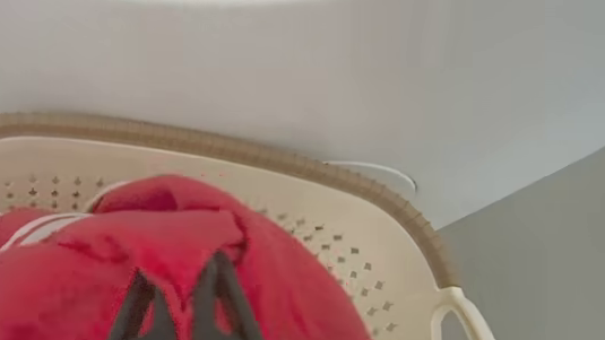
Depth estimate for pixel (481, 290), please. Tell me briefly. The range from the camera to pixel (481, 290) is 0.532 meters.
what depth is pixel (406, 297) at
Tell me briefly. Looking through the camera, pixel (406, 297) is about 0.301 meters away.
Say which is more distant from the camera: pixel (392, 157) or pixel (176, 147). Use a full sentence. Out of pixel (392, 157) and pixel (176, 147), the one further from the camera is pixel (392, 157).
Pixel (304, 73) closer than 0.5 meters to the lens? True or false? true
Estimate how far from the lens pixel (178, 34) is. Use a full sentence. As far as I can tell, pixel (178, 34) is 0.250 meters from the camera.
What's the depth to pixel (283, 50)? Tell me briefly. The z-distance from the camera to pixel (283, 50) is 0.270 meters.
